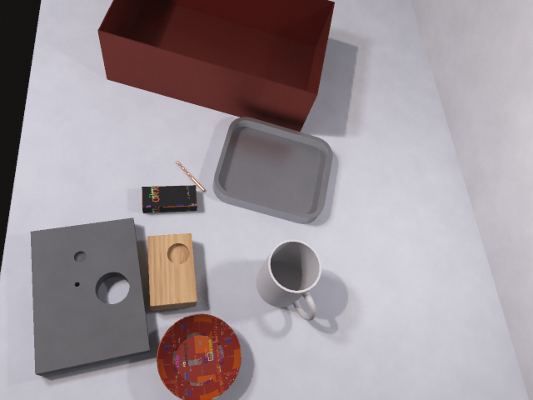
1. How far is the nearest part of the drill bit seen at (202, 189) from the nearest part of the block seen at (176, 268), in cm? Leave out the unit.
8.9
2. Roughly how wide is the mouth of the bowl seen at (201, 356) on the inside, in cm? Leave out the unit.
11.4
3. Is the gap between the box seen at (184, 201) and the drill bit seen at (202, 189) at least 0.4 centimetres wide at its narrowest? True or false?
True
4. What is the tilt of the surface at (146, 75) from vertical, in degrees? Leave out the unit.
0
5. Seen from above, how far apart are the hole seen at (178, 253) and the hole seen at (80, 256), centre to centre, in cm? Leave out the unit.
14.1
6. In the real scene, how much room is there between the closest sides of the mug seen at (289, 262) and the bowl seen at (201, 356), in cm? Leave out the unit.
7.4
